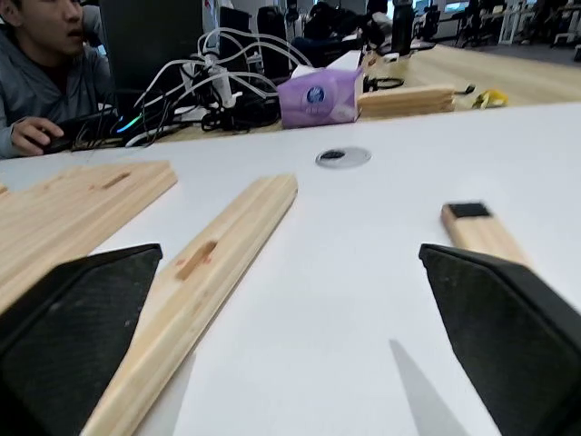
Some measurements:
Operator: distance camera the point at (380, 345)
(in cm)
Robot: Approximately 12.2 cm
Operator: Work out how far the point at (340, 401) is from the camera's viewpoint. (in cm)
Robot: Approximately 10.6 cm
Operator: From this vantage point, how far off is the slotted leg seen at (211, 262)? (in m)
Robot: Approximately 0.151 m
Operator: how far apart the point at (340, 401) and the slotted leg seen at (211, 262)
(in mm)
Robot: Approximately 91 mm
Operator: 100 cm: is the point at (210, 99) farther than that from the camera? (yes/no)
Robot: No
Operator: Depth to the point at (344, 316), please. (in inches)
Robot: Approximately 5.4 in
